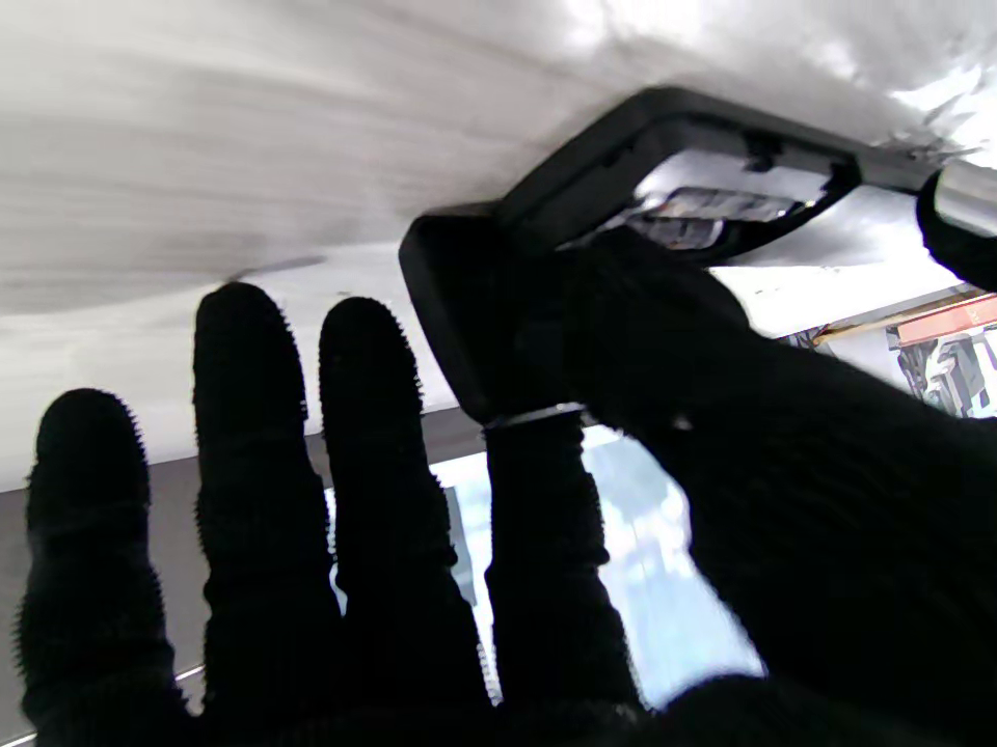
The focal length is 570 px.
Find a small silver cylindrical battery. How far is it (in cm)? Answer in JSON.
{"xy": [974, 196], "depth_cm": 10.1}
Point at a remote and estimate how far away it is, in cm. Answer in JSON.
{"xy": [647, 167], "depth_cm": 7.5}
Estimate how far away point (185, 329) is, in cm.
12.0
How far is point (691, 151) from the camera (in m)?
0.07
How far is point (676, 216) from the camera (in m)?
0.09
